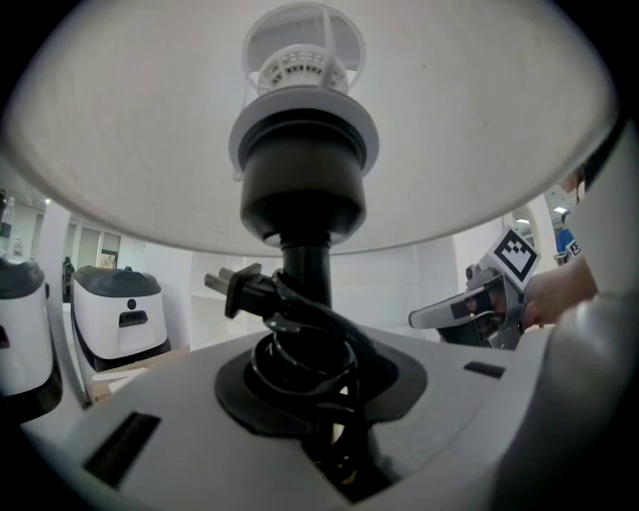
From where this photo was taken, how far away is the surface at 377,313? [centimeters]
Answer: 63.6
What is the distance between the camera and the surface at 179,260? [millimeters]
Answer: 761
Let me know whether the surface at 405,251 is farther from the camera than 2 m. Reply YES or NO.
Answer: NO
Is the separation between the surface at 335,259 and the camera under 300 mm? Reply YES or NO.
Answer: NO
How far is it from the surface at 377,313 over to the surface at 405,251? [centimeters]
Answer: 32.7
